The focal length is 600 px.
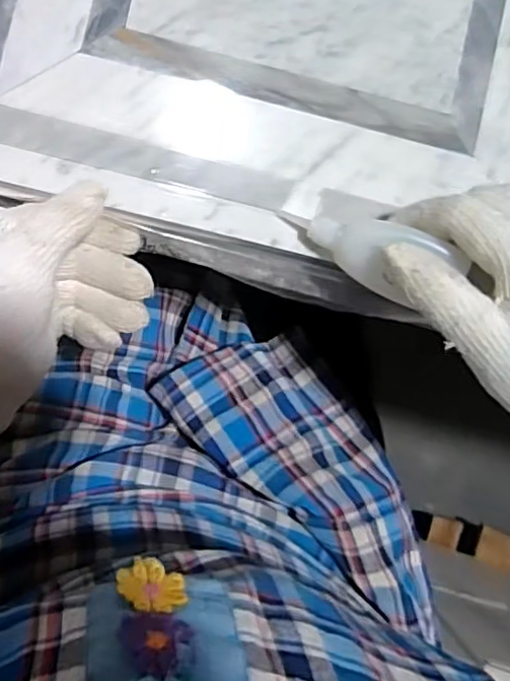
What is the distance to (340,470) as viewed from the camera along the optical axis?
0.437 meters

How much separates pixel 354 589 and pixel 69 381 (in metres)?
0.216

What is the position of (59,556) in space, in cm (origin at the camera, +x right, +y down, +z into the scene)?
(-11.0, 11.4, 35.2)

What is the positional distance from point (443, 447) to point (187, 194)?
44.40 inches

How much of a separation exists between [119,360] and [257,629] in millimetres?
238

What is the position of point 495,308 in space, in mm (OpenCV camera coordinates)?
(107, -19, 299)

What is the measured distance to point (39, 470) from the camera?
1.289ft

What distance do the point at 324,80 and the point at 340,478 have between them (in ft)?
0.822

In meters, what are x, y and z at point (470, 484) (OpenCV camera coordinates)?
(0.396, 0.250, 1.326)

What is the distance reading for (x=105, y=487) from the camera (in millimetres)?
397

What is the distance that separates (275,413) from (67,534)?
0.507 feet

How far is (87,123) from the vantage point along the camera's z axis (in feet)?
1.003

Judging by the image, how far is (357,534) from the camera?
0.410m

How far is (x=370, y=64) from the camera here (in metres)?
0.342

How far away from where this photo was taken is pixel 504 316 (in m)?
0.298

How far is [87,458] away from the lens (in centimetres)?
41.0

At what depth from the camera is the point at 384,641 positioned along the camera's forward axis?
0.914 ft

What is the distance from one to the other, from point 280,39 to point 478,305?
0.177 metres
